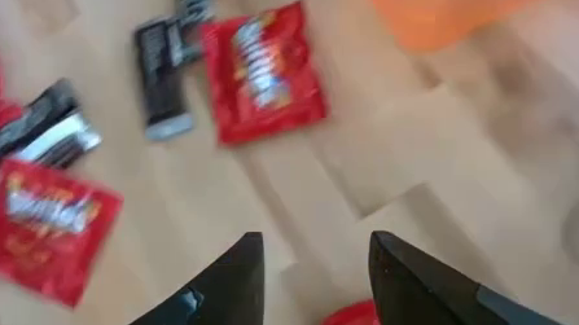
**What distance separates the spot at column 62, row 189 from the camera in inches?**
Roughly 10.4 in

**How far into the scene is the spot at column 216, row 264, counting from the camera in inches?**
Roughly 3.3 in

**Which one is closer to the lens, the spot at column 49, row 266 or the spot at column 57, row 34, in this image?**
The spot at column 49, row 266

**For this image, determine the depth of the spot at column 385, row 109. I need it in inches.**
Roughly 10.1 in

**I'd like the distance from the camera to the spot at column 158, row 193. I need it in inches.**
Roughly 10.3 in

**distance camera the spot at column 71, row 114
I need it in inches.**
Roughly 10.9 in

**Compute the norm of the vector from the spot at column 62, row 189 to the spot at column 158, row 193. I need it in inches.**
Roughly 2.4 in

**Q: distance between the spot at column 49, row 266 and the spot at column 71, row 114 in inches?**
Roughly 3.9 in

